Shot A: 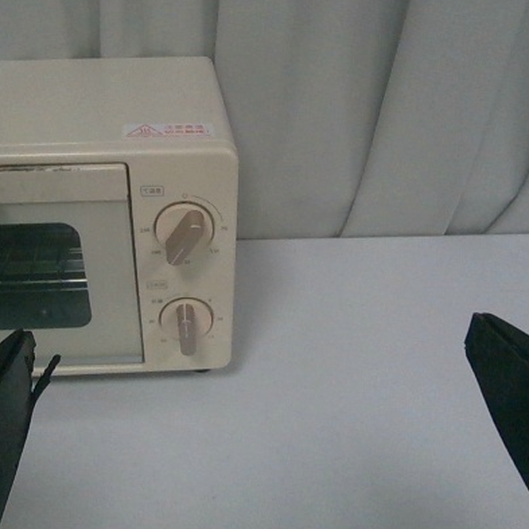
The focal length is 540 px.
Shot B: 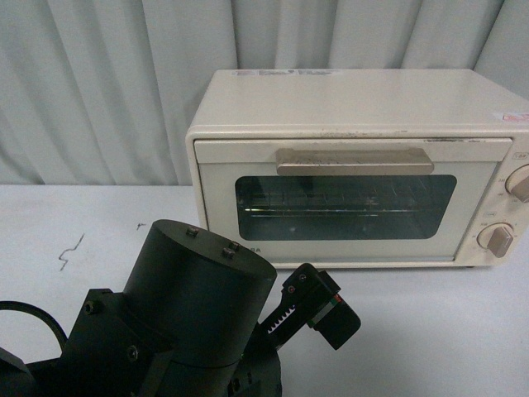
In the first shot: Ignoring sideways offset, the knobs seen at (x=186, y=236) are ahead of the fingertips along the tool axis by 20 cm.
